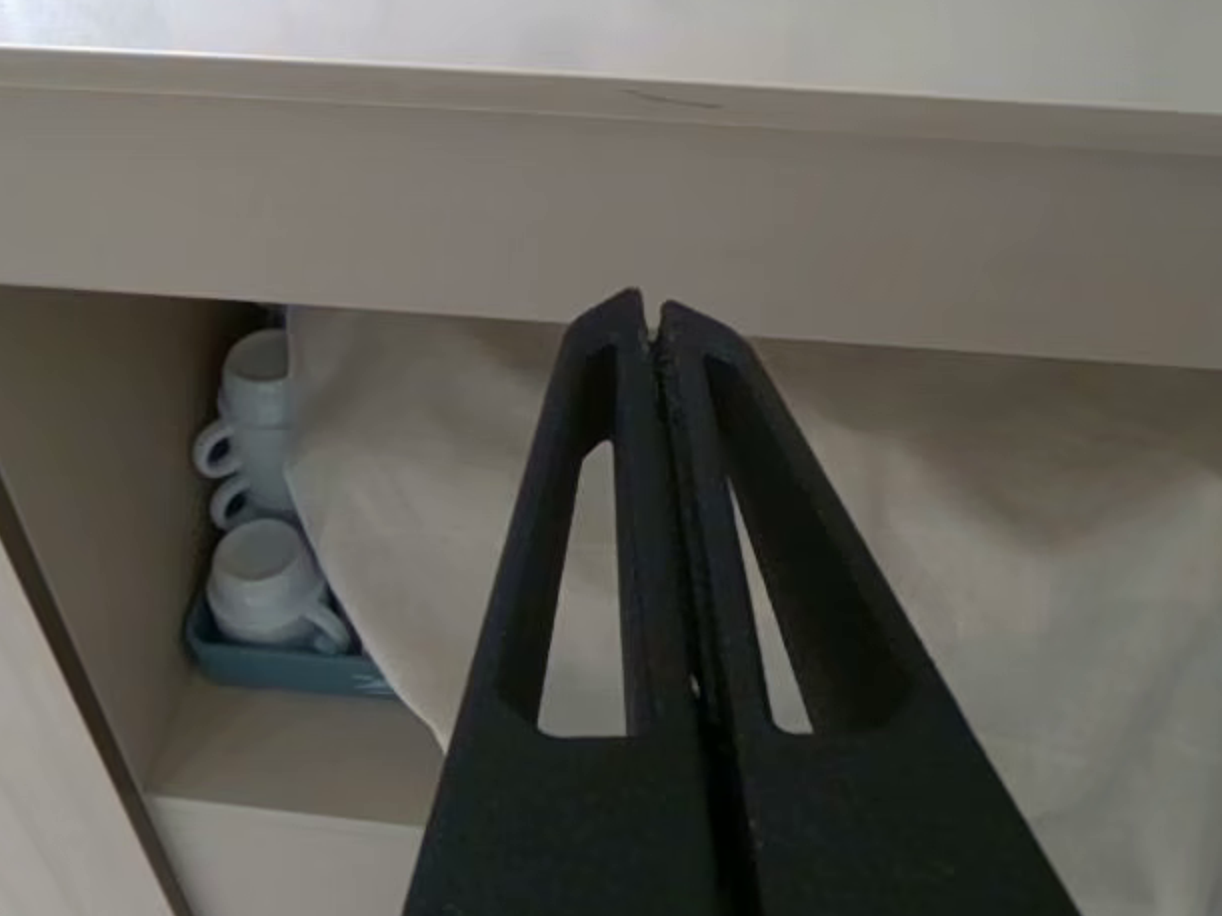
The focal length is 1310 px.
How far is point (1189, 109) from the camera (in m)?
0.384
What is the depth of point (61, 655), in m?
0.654
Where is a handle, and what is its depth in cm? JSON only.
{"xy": [213, 449], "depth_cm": 80.5}
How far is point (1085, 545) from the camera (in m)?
0.662
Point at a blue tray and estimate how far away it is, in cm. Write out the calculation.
Pixel: (267, 669)
Edges: (184, 632), (380, 697)
Size in the image = √((380 − 184)² + (697 − 632)²) = 206 px
Physical size ≈ 12.7 cm
Distance = focal length × physical size / size in the image = 1310 × 12.7 / 206 = 80.8 cm
